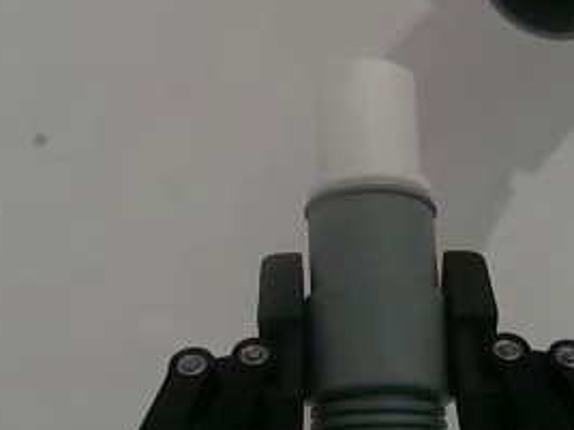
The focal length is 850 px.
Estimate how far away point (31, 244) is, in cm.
25.7
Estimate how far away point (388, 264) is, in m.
0.141
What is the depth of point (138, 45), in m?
0.298
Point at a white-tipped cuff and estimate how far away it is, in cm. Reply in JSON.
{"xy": [367, 208], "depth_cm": 14.4}
